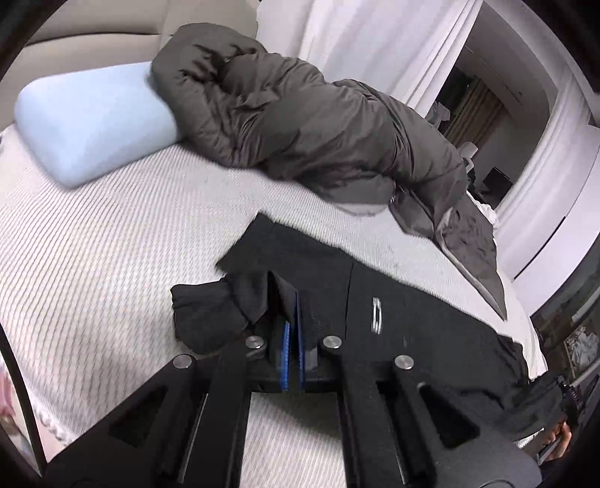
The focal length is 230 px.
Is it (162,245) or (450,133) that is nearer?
(162,245)

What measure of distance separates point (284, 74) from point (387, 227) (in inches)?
20.28

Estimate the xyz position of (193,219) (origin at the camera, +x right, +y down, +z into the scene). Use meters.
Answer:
(-0.167, -0.038, 0.331)

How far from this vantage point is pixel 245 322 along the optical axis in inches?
4.83

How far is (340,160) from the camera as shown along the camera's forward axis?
20.18 inches

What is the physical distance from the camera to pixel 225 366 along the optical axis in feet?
0.212

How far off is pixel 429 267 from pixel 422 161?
0.370 m

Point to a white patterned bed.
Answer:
[93,263]

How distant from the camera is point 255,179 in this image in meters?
0.505

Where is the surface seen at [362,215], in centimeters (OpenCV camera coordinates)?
(17.2, -7.7, 60.9)

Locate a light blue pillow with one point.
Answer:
[89,120]

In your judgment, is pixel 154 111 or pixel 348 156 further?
pixel 348 156

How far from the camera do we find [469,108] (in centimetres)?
238.2

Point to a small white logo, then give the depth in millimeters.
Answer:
(376, 314), 346 millimeters

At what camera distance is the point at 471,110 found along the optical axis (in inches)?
94.19

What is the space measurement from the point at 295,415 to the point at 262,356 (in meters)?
0.186

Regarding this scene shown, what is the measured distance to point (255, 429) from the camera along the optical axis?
6.58 inches

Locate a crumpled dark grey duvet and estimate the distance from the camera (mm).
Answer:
(307, 120), 449 mm

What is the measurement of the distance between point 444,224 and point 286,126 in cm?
63.1

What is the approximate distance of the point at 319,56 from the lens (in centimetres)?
117.4

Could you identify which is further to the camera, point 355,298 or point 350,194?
point 350,194
